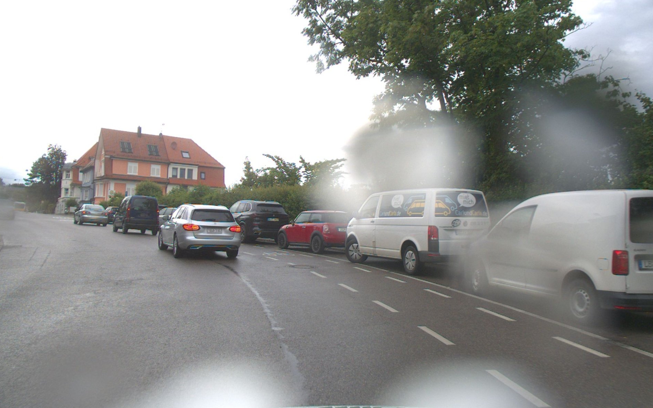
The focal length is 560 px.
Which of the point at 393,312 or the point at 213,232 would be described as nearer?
the point at 393,312

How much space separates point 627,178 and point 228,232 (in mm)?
9701

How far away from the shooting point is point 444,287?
1164 cm

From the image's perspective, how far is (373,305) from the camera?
9.10 meters

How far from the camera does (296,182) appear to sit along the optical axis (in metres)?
36.4

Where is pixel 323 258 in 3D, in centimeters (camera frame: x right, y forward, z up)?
(-10, 1759, -165)

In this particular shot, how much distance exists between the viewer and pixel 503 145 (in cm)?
1846

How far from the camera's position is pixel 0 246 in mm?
18239

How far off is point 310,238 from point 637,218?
42.5 feet

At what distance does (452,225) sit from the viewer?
12589 millimetres

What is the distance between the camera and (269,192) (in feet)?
102

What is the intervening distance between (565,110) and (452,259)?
716 cm

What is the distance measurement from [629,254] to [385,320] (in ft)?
10.8

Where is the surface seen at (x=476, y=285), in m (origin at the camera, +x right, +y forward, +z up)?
(2.80, 10.38, -1.45)

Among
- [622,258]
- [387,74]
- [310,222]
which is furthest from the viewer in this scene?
[310,222]

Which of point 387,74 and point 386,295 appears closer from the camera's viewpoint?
point 386,295

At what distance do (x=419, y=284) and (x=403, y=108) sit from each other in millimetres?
10122

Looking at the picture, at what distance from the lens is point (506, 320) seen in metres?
8.06

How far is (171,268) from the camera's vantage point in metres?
13.9

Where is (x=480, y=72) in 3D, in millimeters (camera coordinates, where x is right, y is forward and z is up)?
(4952, 17796, 4021)

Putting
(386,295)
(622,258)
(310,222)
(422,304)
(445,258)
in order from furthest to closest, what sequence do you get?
(310,222) > (445,258) > (386,295) > (422,304) > (622,258)

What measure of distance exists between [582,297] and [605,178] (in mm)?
8032

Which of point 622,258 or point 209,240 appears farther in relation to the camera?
point 209,240
